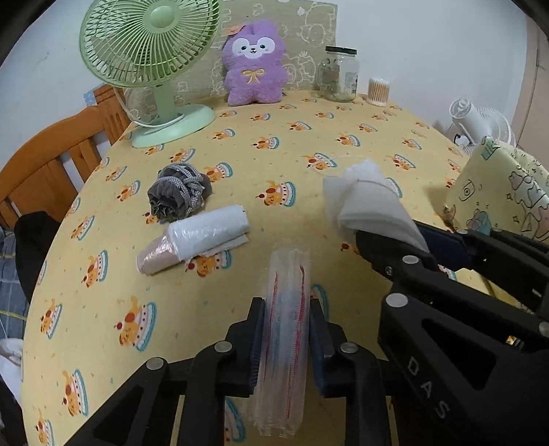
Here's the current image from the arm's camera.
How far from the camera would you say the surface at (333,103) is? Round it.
The estimated depth of the surface at (333,103) from the camera is 45 cm.
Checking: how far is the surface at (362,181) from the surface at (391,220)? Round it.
The surface at (362,181) and the surface at (391,220) sit about 3 cm from each other.
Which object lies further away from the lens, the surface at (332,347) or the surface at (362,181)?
In this photo, of the surface at (332,347) and the surface at (362,181), the more distant one is the surface at (362,181).
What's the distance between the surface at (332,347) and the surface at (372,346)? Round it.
The Euclidean distance from the surface at (332,347) to the surface at (372,346) measures 6 cm.
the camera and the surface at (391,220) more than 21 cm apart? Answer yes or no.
No
